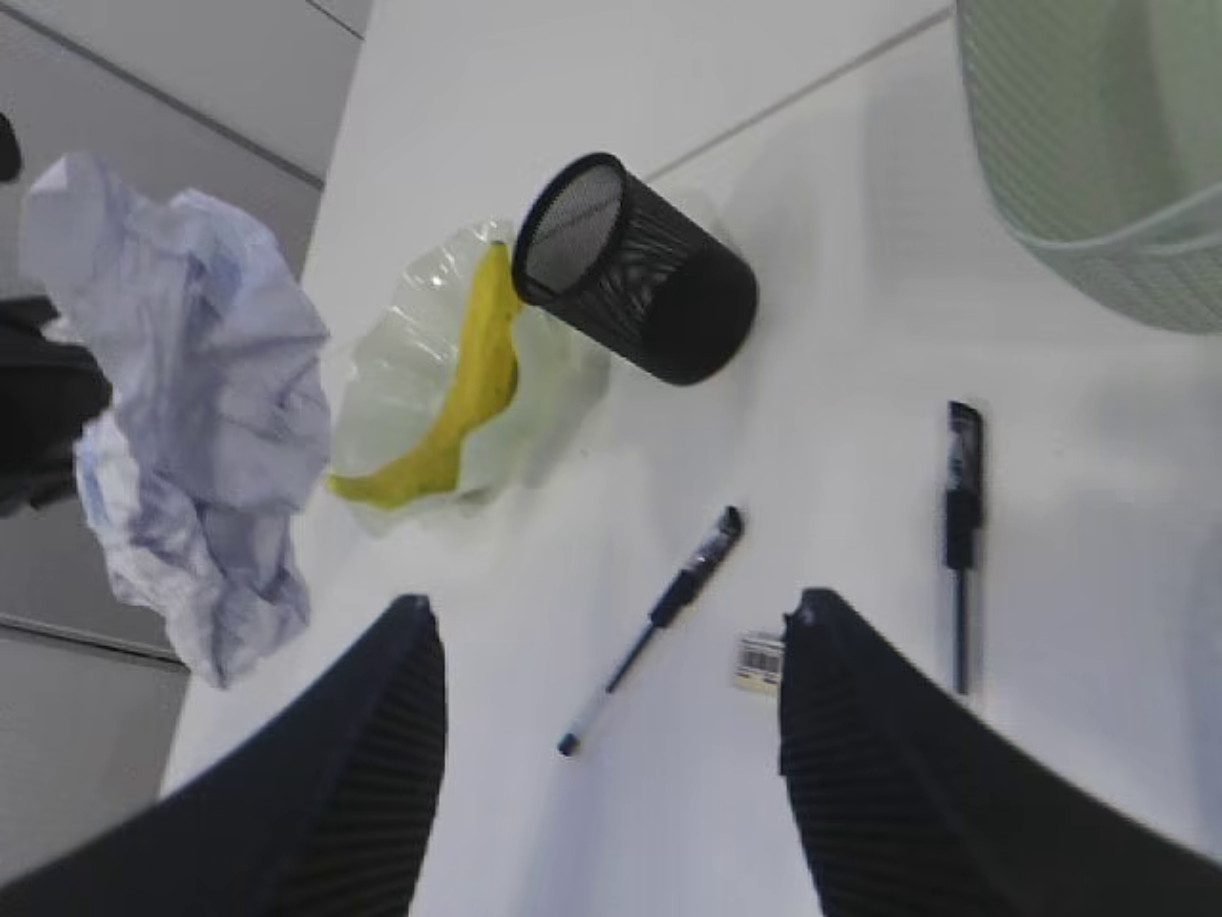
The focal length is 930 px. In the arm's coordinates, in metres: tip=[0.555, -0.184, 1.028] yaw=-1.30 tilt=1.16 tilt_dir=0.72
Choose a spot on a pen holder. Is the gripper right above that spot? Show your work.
Pen holder: pixel (640, 277)
Where the gripper would land: (1201, 816)
Offset right in the picture ≈ -0.146 m
Offset up in the picture ≈ 0.248 m
Picture right, in the arm's axes = (cos(yaw), sin(yaw)) = (cos(-1.30), sin(-1.30)) = (0.267, -0.964)
Picture up, in the arm's axes = (-sin(yaw), cos(yaw)) = (0.964, 0.267)
Move = offset right · picture right + offset up · picture up = -0.146 · (0.267, -0.964) + 0.248 · (0.964, 0.267) = (0.200, 0.207) m
New position = tip + move = (0.555, -0.184) + (0.200, 0.207) = (0.755, 0.023) m
Length of the move = √(0.200² + 0.207²) = 0.288 m
Lined up (within 0.02 m)? 0.288 ≥ 0.02, so no
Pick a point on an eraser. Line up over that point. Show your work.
Eraser: pixel (762, 661)
Where the gripper would land: (1201, 816)
Offset right in the picture ≈ -0.149 m
Offset up in the picture ≈ 0.079 m
Picture right, in the arm's axes = (cos(yaw), sin(yaw)) = (cos(-1.30), sin(-1.30)) = (0.267, -0.964)
Picture up, in the arm's axes = (-sin(yaw), cos(yaw)) = (0.964, 0.267)
Move = offset right · picture right + offset up · picture up = -0.149 · (0.267, -0.964) + 0.079 · (0.964, 0.267) = (0.036, 0.165) m
New position = tip + move = (0.555, -0.184) + (0.036, 0.165) = (0.591, -0.019) m
Length of the move = √(0.036² + 0.165²) = 0.169 m
Lined up to begin with (within 0.02 m)? 0.169 ≥ 0.02, so no
